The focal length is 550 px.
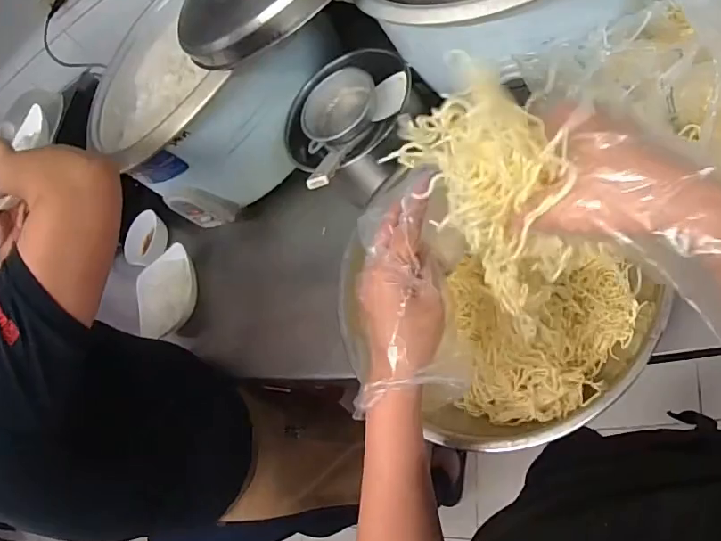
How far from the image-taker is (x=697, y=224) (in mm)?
218

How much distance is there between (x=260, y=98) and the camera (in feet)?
2.390

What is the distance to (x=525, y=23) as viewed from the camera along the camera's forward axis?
0.519 metres

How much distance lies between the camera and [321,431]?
0.883 m

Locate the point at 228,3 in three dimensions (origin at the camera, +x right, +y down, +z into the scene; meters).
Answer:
(-0.193, -0.325, 0.634)

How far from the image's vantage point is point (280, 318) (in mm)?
1070

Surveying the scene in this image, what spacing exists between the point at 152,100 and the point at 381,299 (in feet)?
1.993

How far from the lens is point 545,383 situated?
499mm

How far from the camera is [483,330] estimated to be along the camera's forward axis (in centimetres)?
54.0

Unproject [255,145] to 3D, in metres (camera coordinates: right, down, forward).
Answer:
(-0.158, -0.171, 0.763)

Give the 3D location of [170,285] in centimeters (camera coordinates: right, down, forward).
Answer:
(-34.2, 2.8, 93.0)

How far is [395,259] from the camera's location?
414 mm

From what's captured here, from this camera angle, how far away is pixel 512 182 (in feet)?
0.901

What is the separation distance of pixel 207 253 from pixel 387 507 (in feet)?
2.349
